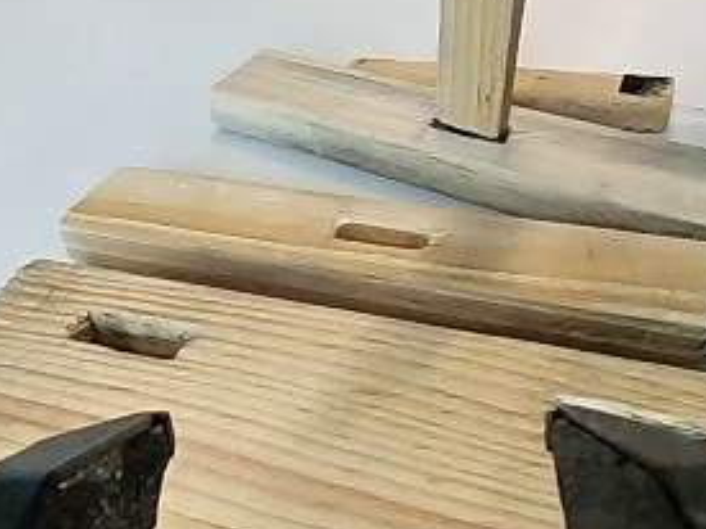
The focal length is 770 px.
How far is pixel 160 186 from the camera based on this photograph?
10.48 inches

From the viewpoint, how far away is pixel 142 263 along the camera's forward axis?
0.824ft

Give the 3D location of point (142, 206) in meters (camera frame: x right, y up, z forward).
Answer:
(-0.069, 0.018, 0.257)

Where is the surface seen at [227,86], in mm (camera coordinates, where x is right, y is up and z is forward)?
(-51, 71, 329)

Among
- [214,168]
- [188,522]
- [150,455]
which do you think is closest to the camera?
[150,455]

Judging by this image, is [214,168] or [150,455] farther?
[214,168]

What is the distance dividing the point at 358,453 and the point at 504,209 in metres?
0.13

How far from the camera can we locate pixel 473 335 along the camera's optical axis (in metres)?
0.21

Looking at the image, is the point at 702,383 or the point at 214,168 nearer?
the point at 702,383

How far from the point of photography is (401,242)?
24.5cm

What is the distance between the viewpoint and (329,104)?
1.031ft

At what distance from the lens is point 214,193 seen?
26.3cm

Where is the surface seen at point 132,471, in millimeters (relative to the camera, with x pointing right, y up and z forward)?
(-25, -24, 86)

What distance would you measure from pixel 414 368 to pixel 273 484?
50 mm

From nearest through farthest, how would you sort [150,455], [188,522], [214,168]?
[150,455], [188,522], [214,168]

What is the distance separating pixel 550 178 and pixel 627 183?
0.03m

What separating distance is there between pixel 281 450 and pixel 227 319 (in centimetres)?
5.1

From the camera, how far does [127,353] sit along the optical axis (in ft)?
0.70

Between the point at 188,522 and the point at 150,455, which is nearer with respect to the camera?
the point at 150,455

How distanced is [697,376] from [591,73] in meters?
0.16

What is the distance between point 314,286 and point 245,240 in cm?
2.7

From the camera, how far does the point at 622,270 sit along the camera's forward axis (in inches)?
8.77

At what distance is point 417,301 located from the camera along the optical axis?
8.97 inches
